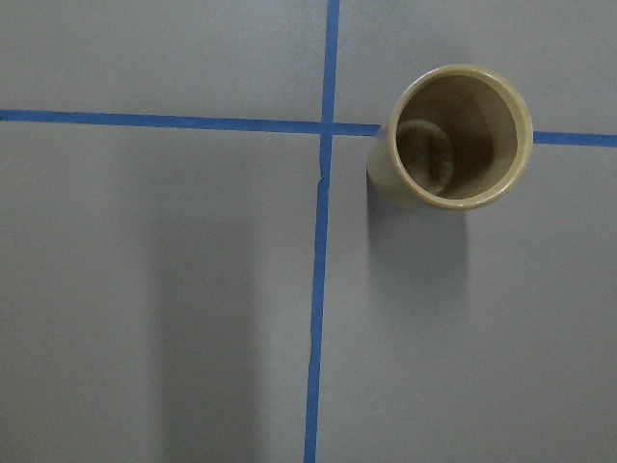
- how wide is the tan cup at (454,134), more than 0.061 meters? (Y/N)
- Y.
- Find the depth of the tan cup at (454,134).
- 36.5 centimeters.
